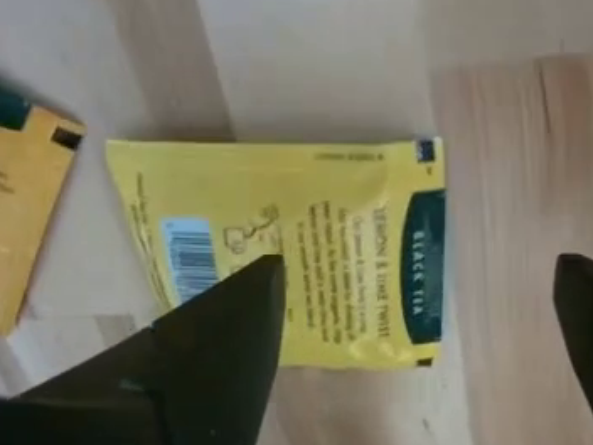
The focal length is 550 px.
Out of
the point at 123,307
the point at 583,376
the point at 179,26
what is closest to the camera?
the point at 583,376

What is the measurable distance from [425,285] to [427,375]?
0.105 ft

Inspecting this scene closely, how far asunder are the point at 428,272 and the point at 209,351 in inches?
2.73

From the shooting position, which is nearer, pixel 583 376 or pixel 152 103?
pixel 583 376

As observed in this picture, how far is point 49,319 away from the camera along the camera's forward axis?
0.168 meters

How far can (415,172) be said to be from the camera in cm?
11.5

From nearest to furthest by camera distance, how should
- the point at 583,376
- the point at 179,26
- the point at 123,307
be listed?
the point at 583,376 → the point at 179,26 → the point at 123,307

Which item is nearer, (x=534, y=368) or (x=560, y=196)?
(x=560, y=196)

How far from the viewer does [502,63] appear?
4.02 inches

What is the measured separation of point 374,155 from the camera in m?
0.115

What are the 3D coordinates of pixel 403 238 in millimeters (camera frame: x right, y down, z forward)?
(25, 4, 123)

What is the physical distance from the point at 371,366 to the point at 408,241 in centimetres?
3.9

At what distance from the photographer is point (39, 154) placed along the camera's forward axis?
0.138m

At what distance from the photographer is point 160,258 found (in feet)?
0.470

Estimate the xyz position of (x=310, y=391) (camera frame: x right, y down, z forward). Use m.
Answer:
(0.005, 0.048, 0.159)

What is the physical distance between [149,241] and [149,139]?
26 millimetres

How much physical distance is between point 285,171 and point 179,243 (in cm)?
3.5

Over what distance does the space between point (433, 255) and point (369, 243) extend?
0.015 meters

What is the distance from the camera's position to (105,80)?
0.126 meters

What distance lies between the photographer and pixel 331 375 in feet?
0.505

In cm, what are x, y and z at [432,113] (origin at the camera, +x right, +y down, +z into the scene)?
(2.8, -2.3, 11.1)

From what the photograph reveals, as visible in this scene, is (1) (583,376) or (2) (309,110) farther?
(2) (309,110)

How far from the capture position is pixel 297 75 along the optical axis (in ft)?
0.373
